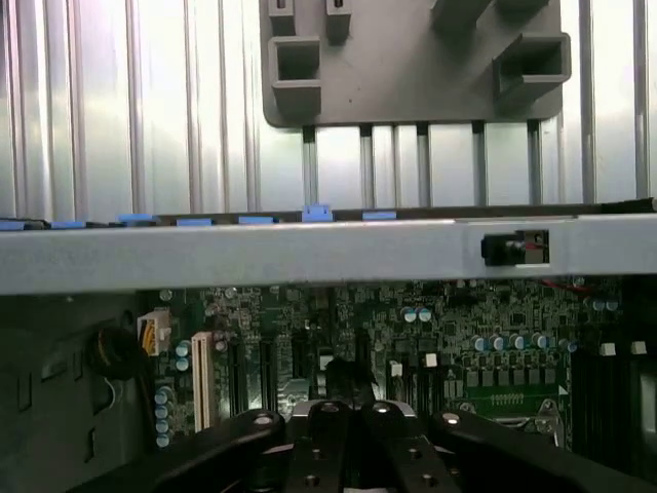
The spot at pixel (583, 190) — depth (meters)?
0.287 m
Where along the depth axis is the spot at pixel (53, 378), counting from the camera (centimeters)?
17.5 cm
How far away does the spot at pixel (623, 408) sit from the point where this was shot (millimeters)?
267 mm
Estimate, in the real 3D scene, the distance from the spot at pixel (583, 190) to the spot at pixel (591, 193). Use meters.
0.006 m
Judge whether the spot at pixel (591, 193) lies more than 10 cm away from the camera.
Yes
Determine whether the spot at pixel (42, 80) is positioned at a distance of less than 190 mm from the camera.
No
